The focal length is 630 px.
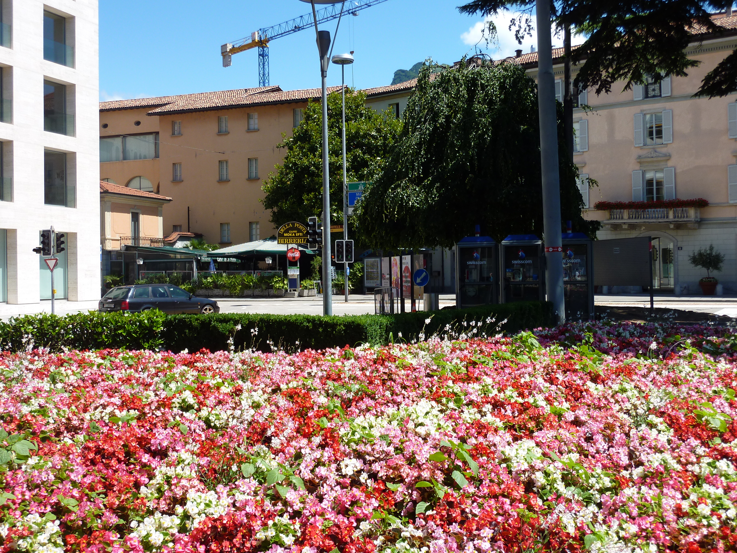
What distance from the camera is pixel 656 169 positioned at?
1503 inches

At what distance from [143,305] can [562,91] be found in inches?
1188

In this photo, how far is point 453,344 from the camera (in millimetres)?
7184

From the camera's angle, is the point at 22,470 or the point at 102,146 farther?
the point at 102,146

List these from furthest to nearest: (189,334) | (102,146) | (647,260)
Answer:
(102,146) → (647,260) → (189,334)

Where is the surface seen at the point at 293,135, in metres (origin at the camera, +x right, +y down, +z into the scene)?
(-5.25, -9.87, 44.34)

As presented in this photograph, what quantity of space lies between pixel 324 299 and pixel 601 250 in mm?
7452

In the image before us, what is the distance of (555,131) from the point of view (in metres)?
11.9

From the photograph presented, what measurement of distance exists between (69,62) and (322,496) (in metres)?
33.7

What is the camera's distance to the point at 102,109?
57.7m

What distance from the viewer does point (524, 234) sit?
55.3 ft

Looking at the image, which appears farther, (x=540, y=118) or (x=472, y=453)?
(x=540, y=118)

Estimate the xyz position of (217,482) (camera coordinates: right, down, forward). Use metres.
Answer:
(-0.73, 1.00, 3.08)

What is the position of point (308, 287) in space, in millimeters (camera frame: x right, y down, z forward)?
(-3651, 642, 38281)

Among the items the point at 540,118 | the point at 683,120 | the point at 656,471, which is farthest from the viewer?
the point at 683,120

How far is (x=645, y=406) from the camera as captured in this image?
4133mm

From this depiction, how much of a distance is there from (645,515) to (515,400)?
1.67m

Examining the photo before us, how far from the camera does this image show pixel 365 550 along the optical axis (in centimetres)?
248

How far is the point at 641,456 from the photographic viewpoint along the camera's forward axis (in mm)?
3227

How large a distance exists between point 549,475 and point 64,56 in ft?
112

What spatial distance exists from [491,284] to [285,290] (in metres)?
22.8

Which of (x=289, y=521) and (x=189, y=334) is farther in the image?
(x=189, y=334)

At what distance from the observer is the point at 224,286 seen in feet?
128
